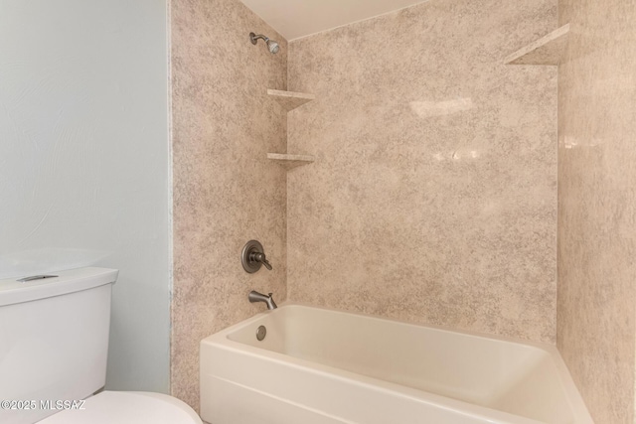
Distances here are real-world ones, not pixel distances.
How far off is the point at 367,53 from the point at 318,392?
69.9 inches

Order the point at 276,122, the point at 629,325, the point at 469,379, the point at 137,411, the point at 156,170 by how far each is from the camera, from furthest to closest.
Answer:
the point at 276,122, the point at 469,379, the point at 156,170, the point at 137,411, the point at 629,325

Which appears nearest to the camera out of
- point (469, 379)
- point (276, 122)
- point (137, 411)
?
point (137, 411)

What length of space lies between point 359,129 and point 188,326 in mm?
1387

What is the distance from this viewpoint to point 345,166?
193 centimetres

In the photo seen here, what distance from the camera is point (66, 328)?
2.88ft

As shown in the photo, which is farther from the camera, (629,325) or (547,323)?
(547,323)

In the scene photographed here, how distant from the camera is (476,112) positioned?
5.18 ft

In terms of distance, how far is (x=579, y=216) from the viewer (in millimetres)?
1101

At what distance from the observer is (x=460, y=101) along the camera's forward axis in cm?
161

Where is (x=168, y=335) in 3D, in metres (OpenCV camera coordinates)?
(-0.62, 0.51, 1.30)

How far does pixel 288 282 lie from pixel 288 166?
789 millimetres

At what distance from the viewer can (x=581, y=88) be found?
3.56 feet

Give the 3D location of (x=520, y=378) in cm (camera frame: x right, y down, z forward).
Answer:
(92, 76, 142)

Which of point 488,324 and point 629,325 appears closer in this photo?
point 629,325

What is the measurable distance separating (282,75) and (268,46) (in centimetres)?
32

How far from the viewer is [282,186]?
6.81ft

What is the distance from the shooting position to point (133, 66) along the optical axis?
1171 millimetres

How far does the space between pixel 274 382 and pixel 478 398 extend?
3.26 ft

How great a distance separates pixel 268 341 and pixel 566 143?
173 centimetres

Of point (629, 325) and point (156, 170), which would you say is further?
point (156, 170)

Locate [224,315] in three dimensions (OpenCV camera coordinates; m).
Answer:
(-0.47, 0.52, 1.58)

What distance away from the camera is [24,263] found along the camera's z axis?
0.89 meters
